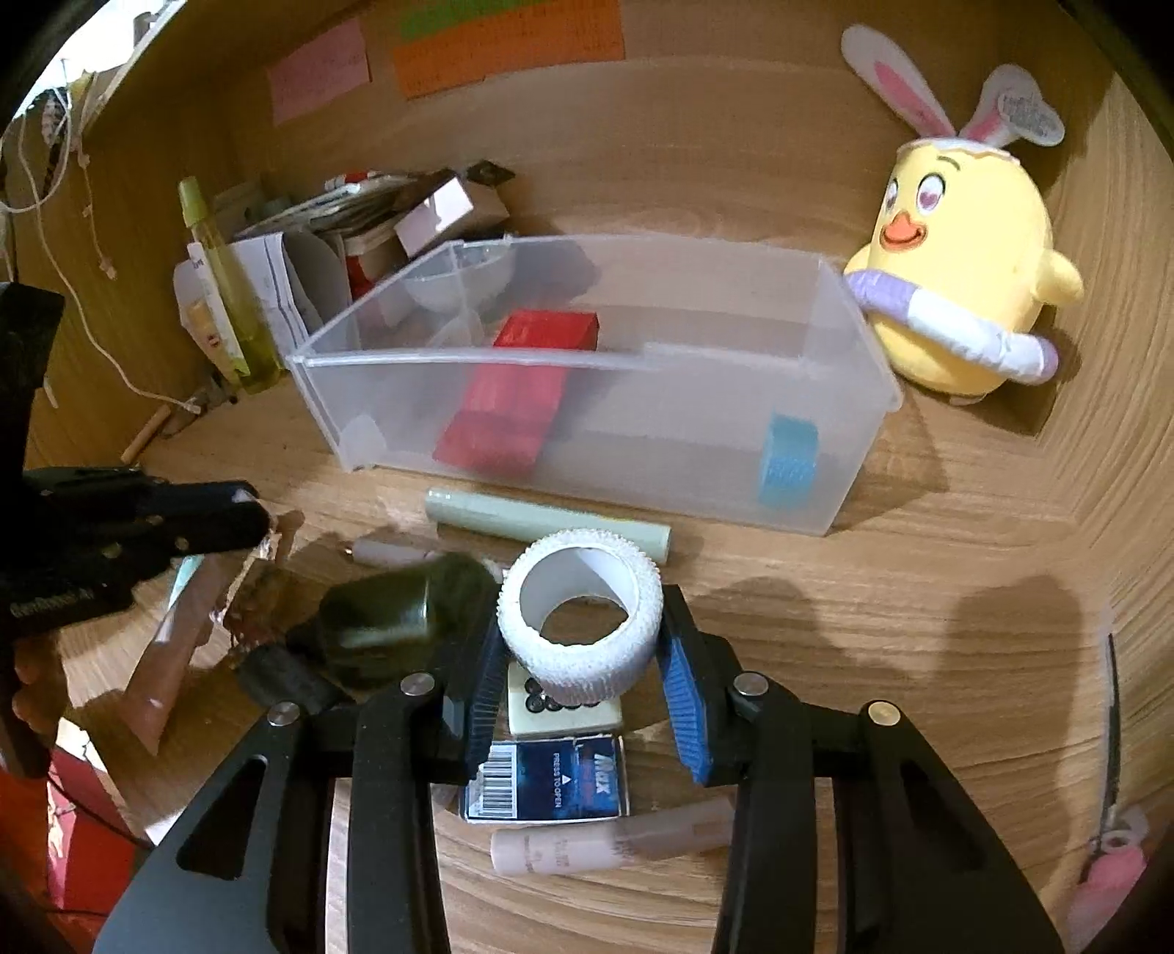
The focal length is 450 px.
Q1. Need depth of the tape roll from the camera. I need it in m.
A1. Measured from the camera, the tape roll is 0.114 m away.

Q2. Across, is the tape roll bigger than 0.018 m?
A2. yes

